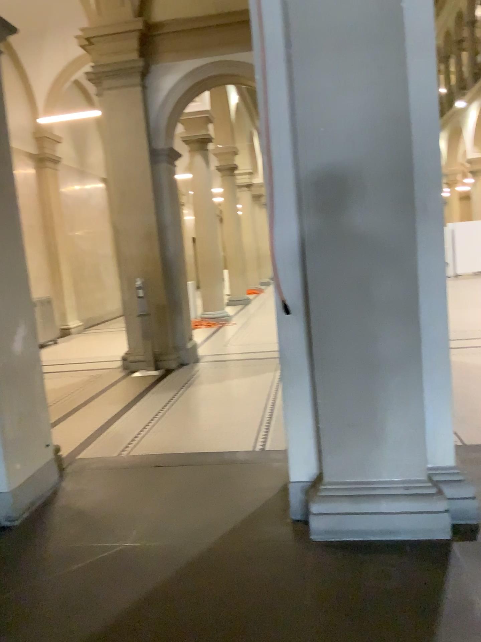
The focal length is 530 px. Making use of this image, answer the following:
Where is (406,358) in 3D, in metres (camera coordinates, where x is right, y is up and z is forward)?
(0.87, -0.23, 2.80)

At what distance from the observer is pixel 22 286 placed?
3631 mm

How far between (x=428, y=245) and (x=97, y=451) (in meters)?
3.08

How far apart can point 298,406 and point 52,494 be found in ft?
6.40

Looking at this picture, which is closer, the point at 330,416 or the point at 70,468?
the point at 330,416

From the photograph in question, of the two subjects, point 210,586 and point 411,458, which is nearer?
point 210,586

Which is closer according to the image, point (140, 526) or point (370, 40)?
point (370, 40)

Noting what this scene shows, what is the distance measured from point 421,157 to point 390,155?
20 cm

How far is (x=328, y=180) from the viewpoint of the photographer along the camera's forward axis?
2.70 meters

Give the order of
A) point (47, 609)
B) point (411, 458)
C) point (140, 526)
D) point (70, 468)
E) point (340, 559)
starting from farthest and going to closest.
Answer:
point (70, 468) > point (140, 526) > point (411, 458) > point (340, 559) > point (47, 609)

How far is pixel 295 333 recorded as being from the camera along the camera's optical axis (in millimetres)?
2939

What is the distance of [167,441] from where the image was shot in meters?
4.51

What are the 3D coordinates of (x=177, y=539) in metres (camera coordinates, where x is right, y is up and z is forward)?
(-0.34, -1.25, 2.97)

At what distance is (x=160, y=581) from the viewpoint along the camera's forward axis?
8.50ft

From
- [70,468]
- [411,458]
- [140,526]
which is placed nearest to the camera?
[411,458]

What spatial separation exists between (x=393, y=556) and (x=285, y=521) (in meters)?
0.65

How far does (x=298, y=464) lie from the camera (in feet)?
10.1

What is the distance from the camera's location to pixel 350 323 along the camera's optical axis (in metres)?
2.77

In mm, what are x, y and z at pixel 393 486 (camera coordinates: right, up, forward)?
(817, -916, 2834)

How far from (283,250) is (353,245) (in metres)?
0.39

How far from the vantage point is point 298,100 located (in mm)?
2676

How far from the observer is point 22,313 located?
11.7 feet

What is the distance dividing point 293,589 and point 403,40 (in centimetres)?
266
